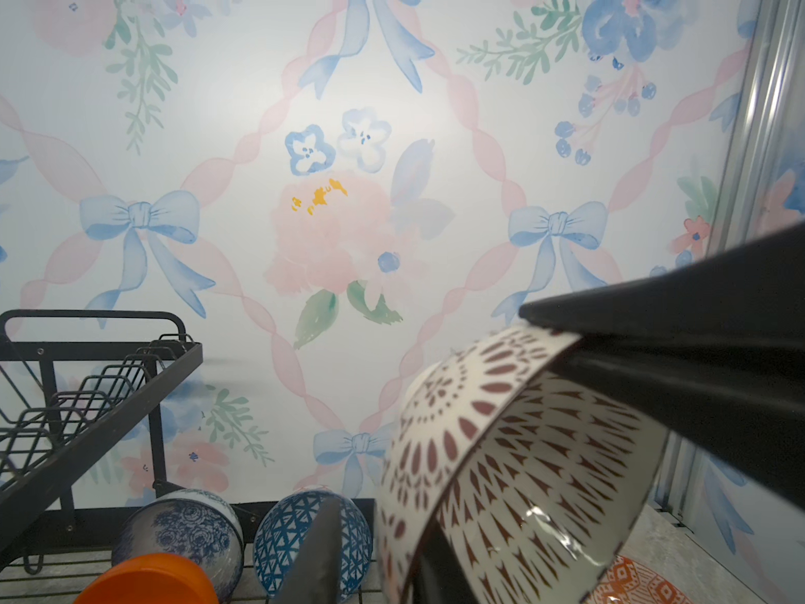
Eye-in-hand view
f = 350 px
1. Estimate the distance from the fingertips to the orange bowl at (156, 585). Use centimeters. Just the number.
29.9
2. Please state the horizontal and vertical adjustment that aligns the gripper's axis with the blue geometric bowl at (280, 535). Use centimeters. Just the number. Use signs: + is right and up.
-9.8, -27.7
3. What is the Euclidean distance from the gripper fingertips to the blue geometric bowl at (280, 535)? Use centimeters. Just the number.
34.3
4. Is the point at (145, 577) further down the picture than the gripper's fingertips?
yes
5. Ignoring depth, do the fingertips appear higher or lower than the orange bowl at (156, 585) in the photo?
higher
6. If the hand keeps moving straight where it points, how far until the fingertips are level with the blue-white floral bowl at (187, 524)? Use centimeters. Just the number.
17.9
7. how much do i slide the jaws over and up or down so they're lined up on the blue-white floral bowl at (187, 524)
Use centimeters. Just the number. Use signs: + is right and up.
-19.6, -26.2
